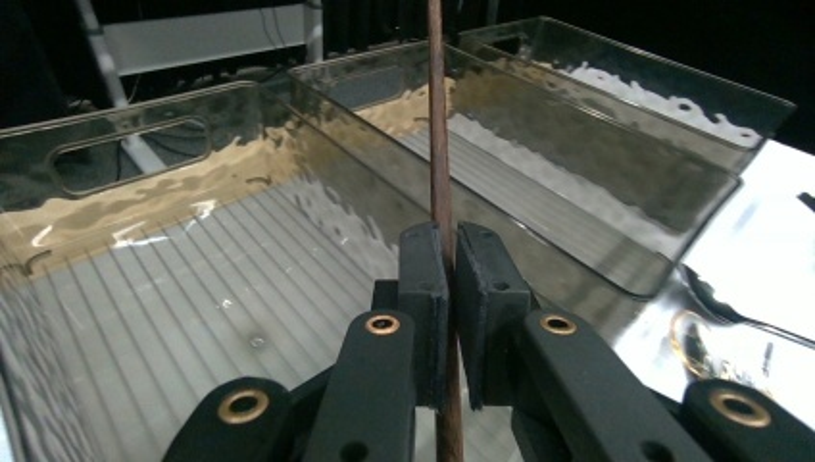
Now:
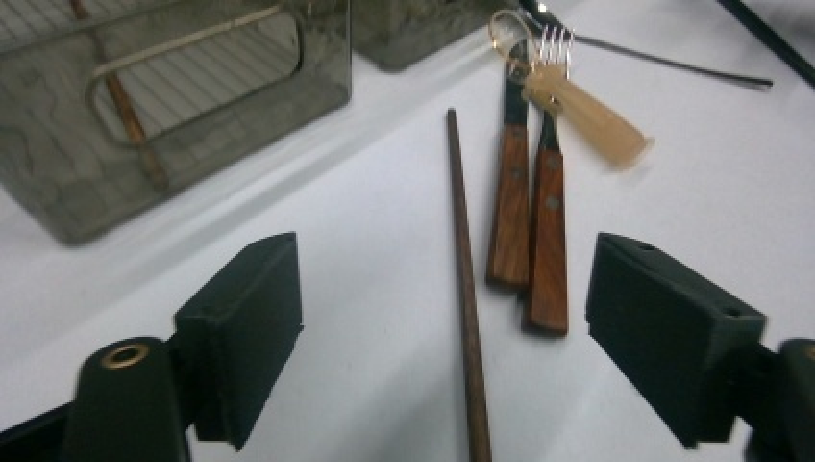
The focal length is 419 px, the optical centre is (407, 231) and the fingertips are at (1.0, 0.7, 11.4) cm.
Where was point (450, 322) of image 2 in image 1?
out of view
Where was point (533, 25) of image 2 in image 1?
[704, 312]
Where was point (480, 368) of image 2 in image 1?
out of view
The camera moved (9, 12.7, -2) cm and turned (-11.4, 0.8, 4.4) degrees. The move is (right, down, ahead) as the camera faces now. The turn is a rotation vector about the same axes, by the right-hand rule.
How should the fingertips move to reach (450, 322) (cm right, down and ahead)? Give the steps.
Match in image 1: out of view, so can't triangulate
Depth by eye ≈ 15.9 cm
Right of the camera = (x - centre x) * depth / focal length = (450 - 407) * 15.9 / 419 = 1.6 cm
Down from the camera = (y - centre y) * depth / focal length = (322 - 231) * 15.9 / 419 = 3.5 cm
From the fingertips = (right, down, depth) - fingertips = (1.6, 3.5, 15.9) - (1.0, 0.7, 11.4) = (0.6, 2.8, 4.5) cm
Between the fingers? no
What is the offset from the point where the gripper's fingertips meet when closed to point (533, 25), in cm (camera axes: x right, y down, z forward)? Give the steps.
Match in image 1: (704, 312)
Lens distortion: small
Corrected for the turn = (704, 312) rotated by (11.4, -0.8, -4.4) degrees = (694, 205)
Disparity in y = 205 - 25 = 180 px
Pixels from centre = 205 - 231 = -26 px
Depth = (focal length * move down - pixels from centre * move ahead) / disparity = (419 * 12.7 - (-26) * (-2)) / 180 = (5321.3 - 52) / 180 = 5269.3 / 180 = 29.3 cm
Right of the camera = (x - centre x) * depth / focal length = (533 - 407) * 29.3 / 419 = 8.8 cm
Down from the camera = (y - centre y) * depth / focal length = (25 - 231) * 29.3 / 419 = -14.4 cm
From the fingertips = (right, down, depth) - fingertips = (8.8, -14.4, 29.3) - (1.0, 0.7, 11.4) = (7.8, -15.1, 17.9) cm
Between the fingers? no
